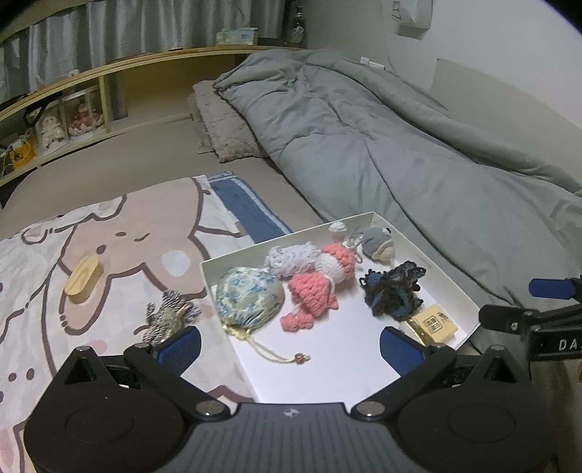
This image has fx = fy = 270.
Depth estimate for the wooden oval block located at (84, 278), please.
~34.3cm
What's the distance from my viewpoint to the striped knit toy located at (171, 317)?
~31.4cm
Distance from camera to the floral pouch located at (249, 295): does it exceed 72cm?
No
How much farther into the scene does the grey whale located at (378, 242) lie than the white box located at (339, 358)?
~9.9cm
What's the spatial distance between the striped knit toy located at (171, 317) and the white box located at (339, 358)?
~21.7cm
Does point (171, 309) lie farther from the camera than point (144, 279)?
No
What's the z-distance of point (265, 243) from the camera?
~39.4cm
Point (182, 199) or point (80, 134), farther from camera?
Point (80, 134)
